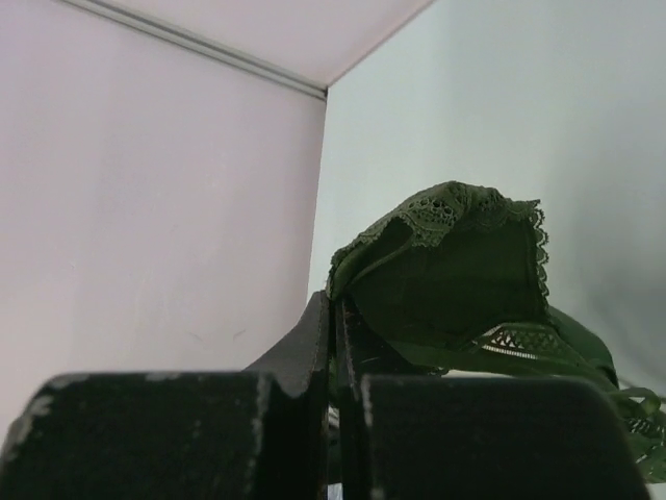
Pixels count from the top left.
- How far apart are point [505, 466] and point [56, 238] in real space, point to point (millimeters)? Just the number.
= 845
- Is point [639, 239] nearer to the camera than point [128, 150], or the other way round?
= point [639, 239]
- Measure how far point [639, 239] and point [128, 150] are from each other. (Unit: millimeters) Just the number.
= 812
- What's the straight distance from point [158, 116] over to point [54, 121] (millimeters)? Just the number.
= 177
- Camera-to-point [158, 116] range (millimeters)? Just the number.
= 809
